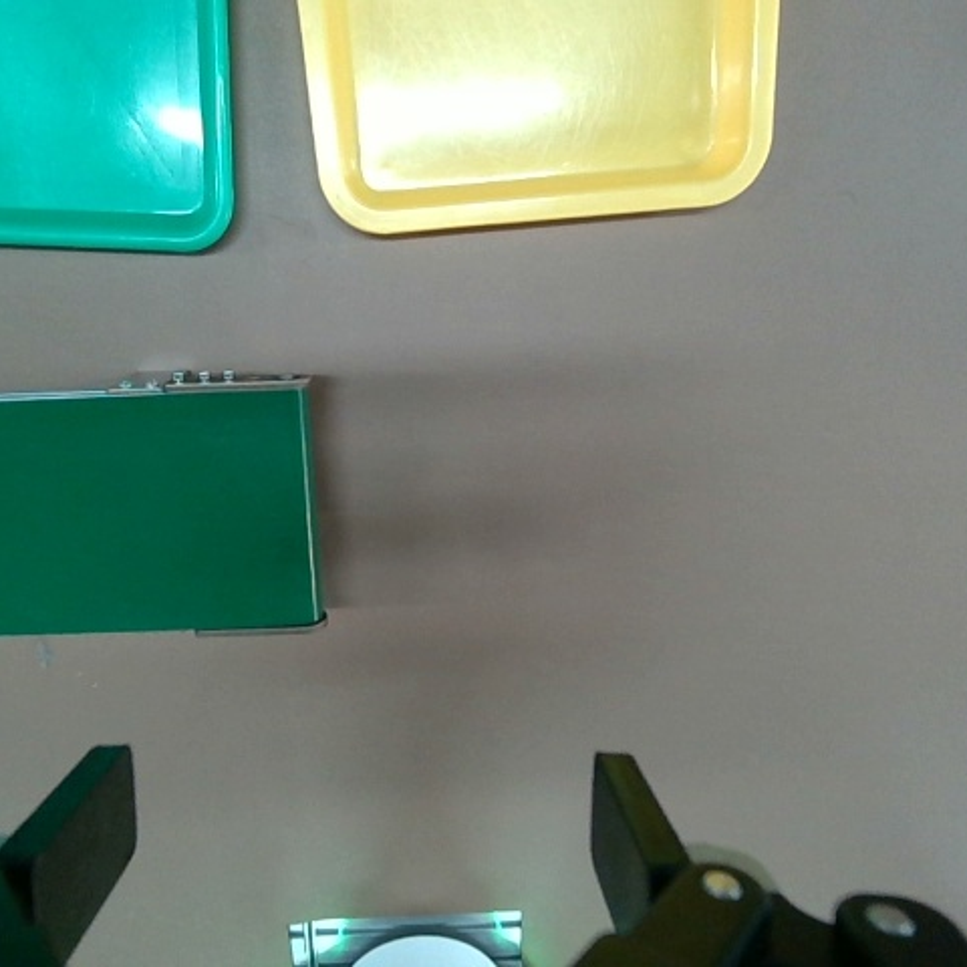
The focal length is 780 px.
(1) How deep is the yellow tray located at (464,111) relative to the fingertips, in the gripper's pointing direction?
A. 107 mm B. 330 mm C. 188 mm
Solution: B. 330 mm
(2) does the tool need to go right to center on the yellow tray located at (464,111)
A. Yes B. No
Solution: A. Yes
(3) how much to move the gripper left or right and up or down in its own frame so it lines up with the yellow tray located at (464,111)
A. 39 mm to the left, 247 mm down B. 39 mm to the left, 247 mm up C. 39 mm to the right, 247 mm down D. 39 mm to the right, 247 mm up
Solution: D. 39 mm to the right, 247 mm up
